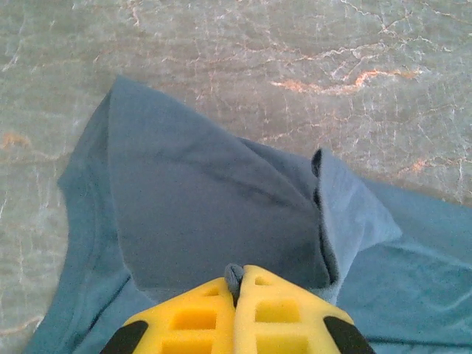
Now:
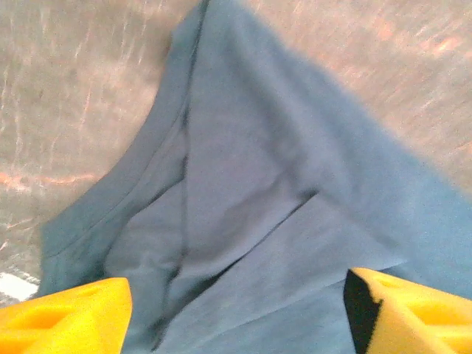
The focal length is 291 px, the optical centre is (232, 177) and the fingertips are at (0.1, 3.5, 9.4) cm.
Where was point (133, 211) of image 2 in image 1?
[77, 342]
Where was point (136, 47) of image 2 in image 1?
[51, 194]
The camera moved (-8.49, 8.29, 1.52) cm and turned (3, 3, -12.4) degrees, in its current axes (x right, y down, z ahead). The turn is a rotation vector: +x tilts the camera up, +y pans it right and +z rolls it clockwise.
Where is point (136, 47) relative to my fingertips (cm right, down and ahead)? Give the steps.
In image 1: (51, 194)
Lens distortion: small
With the camera's turn undone = (51, 194) rotated by (-3, -3, 12.4) degrees = (28, 168)
Shift in y = 168 - 47 = 121 px
Pixels from centre = 168 - 177 = -9 px
Depth = (focal length × move down - pixels from centre × move ahead) / shift = (291 × 8.29 - (-9) × 1.52) / 121 = (2412.39 - (-13.68)) / 121 = 2426.07 / 121 = 20.1 cm
Right of the camera = (x - centre x) × depth / focal length = (136 - 232) × 20.1 / 291 = -6.6 cm
Down from the camera = (y - centre y) × depth / focal length = (47 - 177) × 20.1 / 291 = -9.0 cm
From the fingertips = (right, down, depth) - fingertips = (-6.6, -9.0, 20.1) - (0.1, 3.5, 9.4) = (-6.7, -12.5, 10.7) cm
Between the fingers? no
